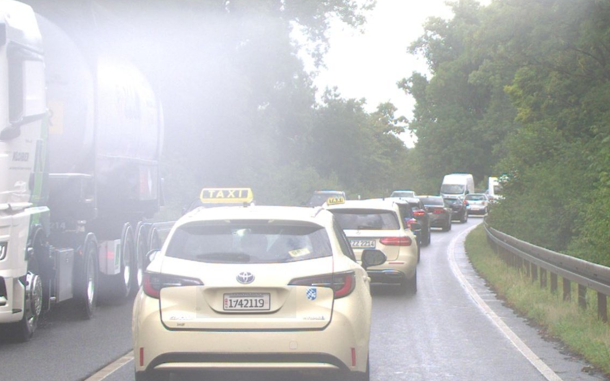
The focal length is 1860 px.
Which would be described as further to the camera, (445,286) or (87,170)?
(445,286)

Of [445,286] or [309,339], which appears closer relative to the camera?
[309,339]

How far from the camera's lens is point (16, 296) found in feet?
61.7

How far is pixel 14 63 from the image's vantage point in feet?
68.2

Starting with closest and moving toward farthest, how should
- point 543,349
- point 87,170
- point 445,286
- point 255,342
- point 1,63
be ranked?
point 255,342 → point 543,349 → point 1,63 → point 87,170 → point 445,286

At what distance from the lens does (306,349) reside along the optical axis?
12743 millimetres

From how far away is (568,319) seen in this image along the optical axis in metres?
21.4

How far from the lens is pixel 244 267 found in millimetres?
12831

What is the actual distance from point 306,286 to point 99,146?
34.5ft

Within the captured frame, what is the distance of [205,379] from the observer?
1293 centimetres

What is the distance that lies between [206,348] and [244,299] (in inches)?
16.8

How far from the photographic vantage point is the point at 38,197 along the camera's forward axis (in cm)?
1887

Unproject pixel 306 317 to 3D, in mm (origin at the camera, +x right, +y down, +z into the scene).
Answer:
(12, 874, 12792)

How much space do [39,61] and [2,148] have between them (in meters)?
1.00

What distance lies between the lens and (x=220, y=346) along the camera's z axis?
41.9 ft

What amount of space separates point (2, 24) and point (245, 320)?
7252mm

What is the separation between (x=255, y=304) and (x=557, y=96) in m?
58.8

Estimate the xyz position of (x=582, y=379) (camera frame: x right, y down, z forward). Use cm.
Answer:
(234, 159, 1560)

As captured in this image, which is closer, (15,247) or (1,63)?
(15,247)

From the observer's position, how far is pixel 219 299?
12818 millimetres

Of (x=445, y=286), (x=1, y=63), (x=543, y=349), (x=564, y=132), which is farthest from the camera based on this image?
(x=564, y=132)

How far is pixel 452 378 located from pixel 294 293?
3167mm

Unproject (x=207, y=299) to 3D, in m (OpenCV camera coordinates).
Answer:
(-0.68, 0.74, 12.82)
